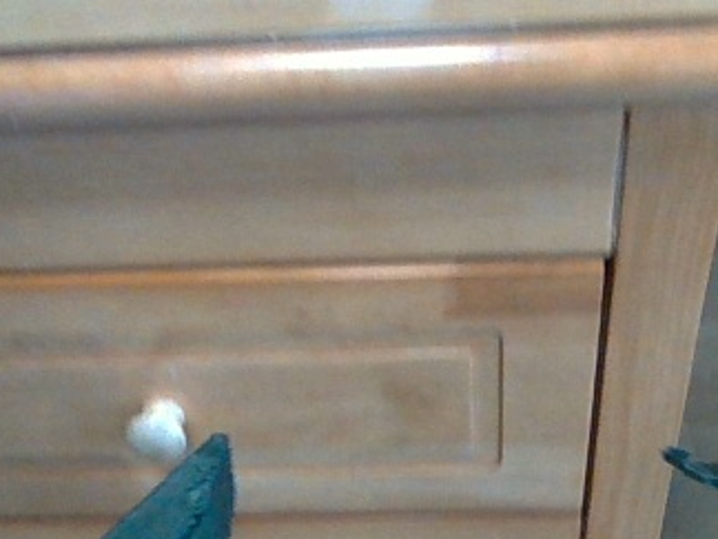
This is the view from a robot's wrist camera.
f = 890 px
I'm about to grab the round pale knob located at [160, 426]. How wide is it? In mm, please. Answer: 24 mm.
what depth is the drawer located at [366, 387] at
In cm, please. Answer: 37.0 cm.
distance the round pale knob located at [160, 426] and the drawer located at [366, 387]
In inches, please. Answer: 3.5 in.
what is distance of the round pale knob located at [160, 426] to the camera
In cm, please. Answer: 37.0 cm.
